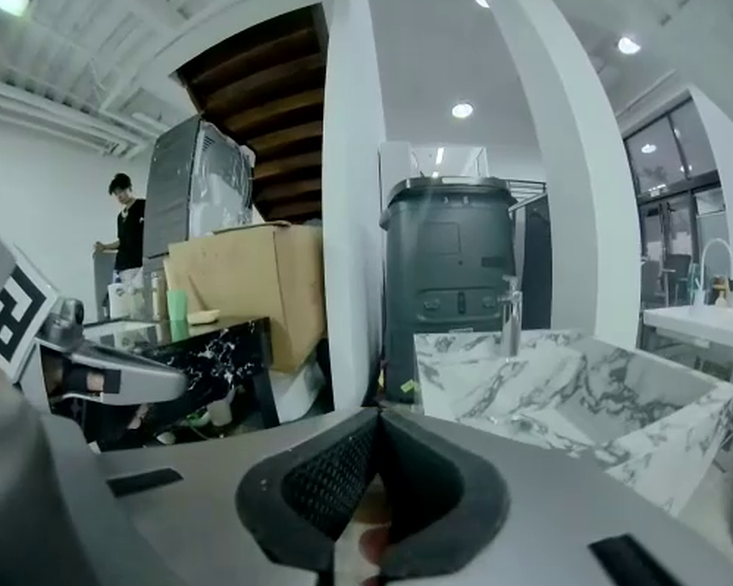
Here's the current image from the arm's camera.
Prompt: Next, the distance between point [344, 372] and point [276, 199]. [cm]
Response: 223.7 centimeters

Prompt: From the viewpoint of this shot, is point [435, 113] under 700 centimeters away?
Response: yes

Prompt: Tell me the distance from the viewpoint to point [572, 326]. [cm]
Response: 56.2 centimeters

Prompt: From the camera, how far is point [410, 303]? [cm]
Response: 86.5 centimeters

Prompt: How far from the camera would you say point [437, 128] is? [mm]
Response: 4190 millimeters

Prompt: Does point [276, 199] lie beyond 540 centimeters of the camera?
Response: no

